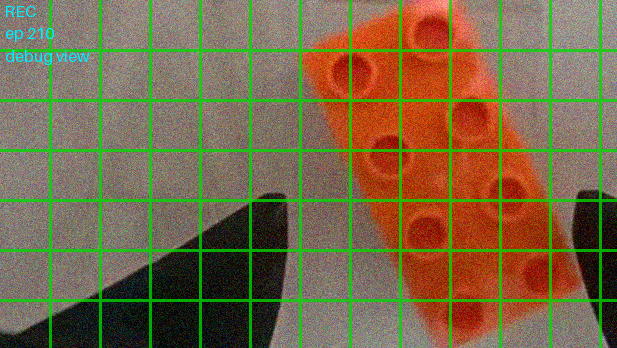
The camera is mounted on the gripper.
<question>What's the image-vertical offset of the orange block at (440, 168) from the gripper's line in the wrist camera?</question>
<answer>I'd say 9 millimeters up.</answer>
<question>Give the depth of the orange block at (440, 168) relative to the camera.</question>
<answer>The depth is 107 millimeters.</answer>
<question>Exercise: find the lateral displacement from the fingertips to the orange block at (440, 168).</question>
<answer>From here, 2 millimeters right.</answer>
